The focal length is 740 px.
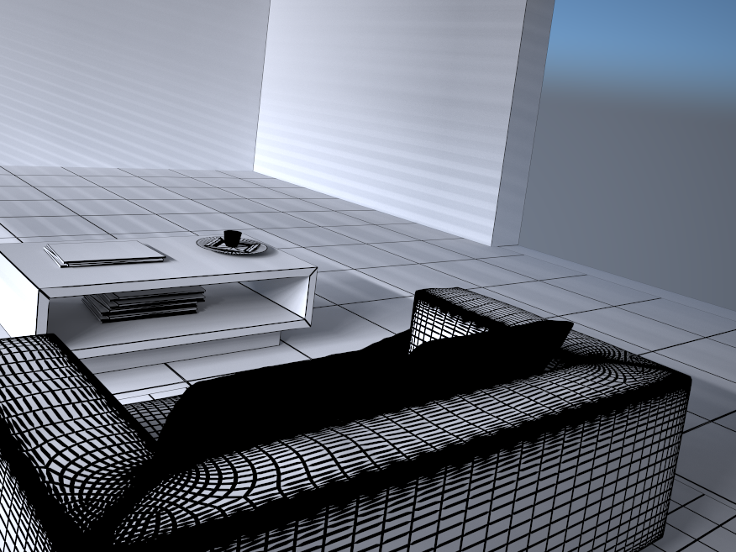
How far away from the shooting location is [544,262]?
5.94 metres

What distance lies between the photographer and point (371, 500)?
1.34m

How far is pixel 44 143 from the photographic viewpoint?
745 centimetres

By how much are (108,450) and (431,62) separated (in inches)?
232

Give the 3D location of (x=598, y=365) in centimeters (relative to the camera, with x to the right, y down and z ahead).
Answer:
(62, 24, 205)

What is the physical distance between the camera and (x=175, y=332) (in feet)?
9.91

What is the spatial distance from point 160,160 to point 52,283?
234 inches

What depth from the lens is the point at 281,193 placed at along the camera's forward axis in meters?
7.68

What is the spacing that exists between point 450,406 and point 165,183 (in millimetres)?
6276

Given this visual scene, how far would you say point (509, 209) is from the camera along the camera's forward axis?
6.34m

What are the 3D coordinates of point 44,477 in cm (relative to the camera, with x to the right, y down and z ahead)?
(-51, 31, 121)

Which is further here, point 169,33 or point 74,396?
point 169,33

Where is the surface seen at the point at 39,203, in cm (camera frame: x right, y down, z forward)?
(-257, -56, 575)

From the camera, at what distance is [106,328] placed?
117 inches

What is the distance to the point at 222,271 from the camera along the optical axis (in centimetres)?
307

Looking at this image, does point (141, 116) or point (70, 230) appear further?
point (141, 116)

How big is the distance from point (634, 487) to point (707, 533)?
57 centimetres

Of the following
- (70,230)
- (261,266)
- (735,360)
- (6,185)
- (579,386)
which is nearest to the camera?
(579,386)

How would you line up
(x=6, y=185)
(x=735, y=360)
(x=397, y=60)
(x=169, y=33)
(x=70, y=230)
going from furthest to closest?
(x=169, y=33), (x=397, y=60), (x=6, y=185), (x=70, y=230), (x=735, y=360)

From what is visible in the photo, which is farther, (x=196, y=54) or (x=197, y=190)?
(x=196, y=54)

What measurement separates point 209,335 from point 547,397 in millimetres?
1682

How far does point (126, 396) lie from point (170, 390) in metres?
0.16

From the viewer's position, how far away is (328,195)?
796cm
